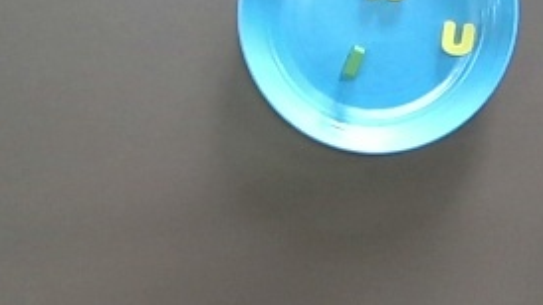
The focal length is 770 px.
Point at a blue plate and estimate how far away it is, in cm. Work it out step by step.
Location: (351, 48)
Endpoints: (238, 13), (518, 13)
Span in pixels = 518 - 238 = 280 px
True span ≈ 19.7 cm
Depth = focal length × true span / span in pixels = 770 × 19.7 / 280 = 54.2 cm
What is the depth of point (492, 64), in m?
0.546
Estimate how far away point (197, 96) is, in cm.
57.0
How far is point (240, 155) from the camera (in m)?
0.575
